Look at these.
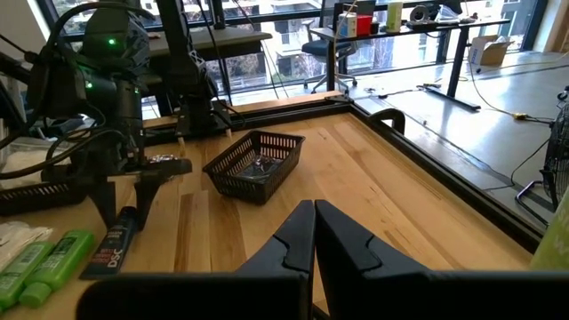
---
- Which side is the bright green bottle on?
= left
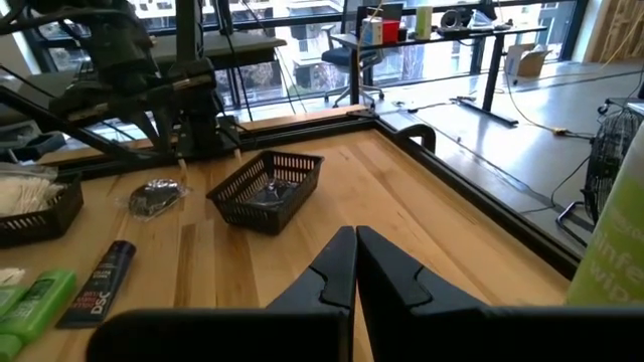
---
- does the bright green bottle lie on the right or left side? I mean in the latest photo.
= left
